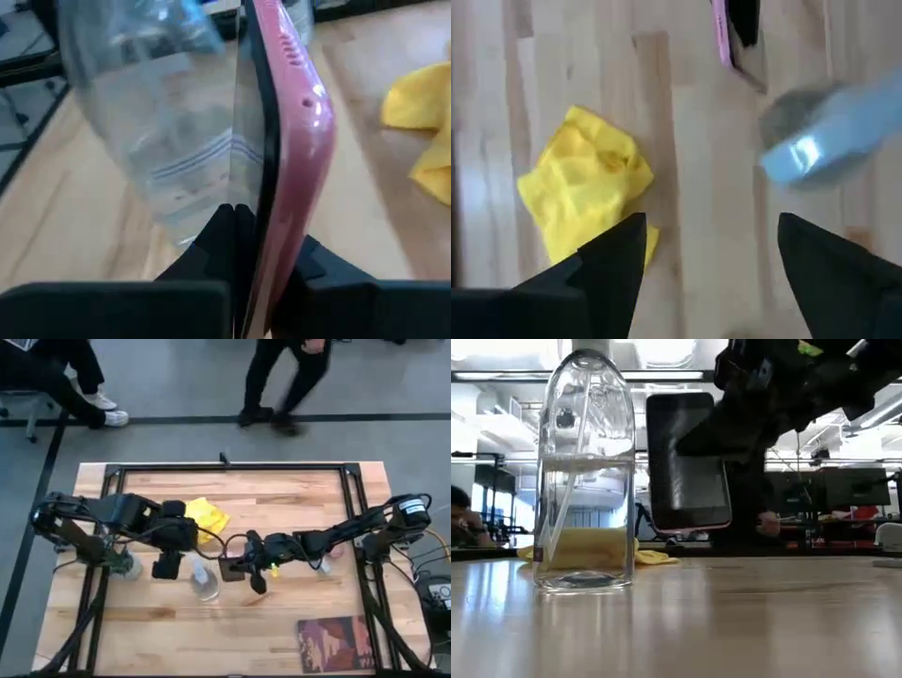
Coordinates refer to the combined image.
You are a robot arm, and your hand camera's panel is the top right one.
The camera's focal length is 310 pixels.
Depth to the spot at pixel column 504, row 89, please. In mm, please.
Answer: 437 mm
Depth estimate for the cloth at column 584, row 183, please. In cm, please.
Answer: 35.6 cm
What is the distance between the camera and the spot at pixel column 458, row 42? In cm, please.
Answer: 45.3 cm
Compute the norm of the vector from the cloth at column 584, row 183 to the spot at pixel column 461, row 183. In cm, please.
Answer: 22.7 cm
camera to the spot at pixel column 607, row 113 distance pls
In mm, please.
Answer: 407 mm
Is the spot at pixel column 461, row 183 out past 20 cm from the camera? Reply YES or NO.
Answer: YES
